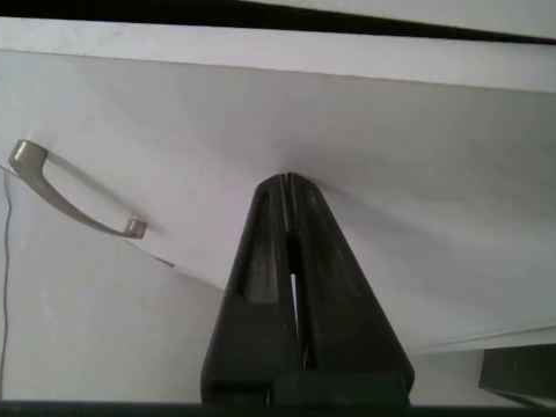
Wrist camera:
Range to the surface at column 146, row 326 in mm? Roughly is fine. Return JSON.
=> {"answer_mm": 915}
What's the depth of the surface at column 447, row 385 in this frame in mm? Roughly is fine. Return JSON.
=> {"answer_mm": 850}
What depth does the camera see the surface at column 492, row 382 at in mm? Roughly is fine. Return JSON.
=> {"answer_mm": 795}
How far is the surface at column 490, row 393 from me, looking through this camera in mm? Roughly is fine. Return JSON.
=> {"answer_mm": 831}
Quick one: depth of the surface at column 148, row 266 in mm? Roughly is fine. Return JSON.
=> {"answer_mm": 961}
